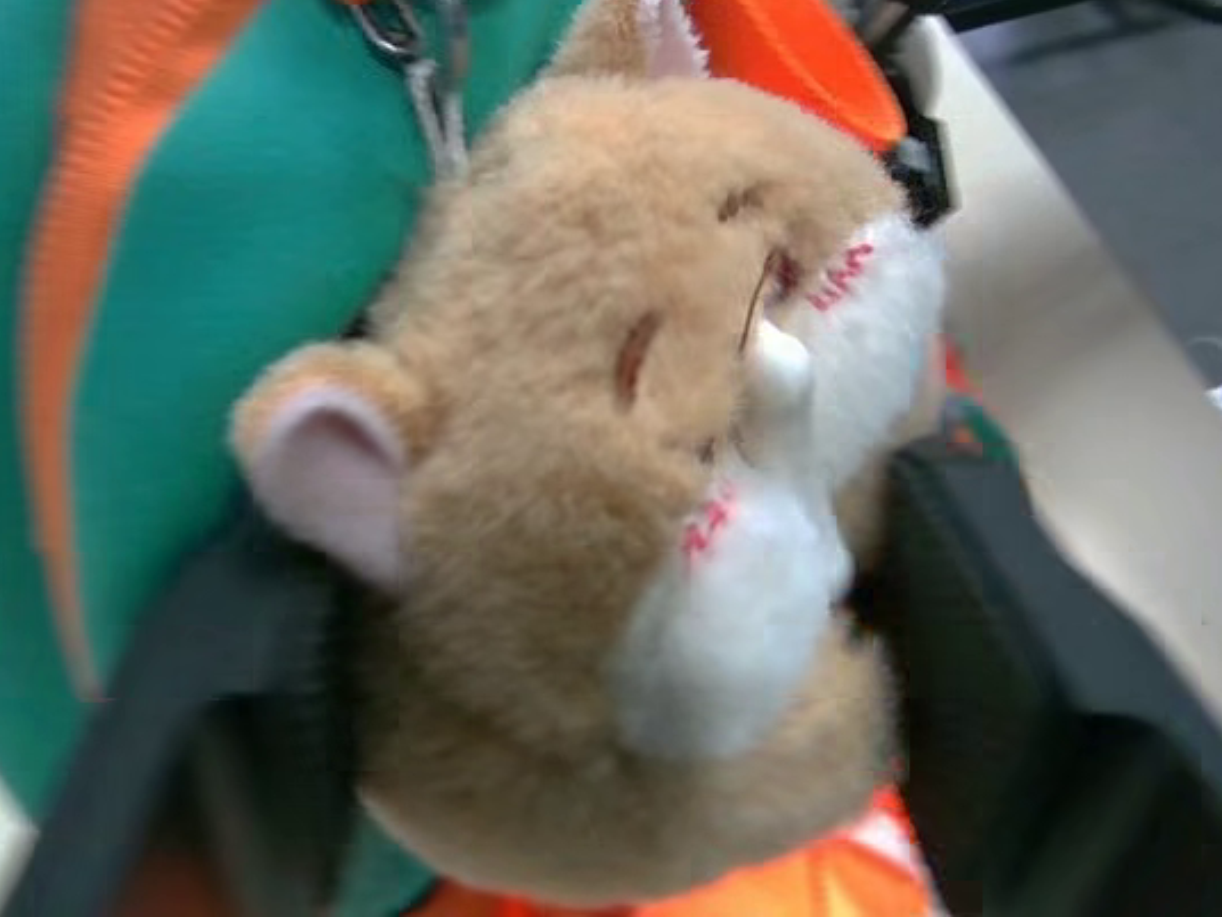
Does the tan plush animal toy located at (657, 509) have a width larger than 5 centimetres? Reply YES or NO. YES
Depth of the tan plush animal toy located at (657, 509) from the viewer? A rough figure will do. 7 centimetres
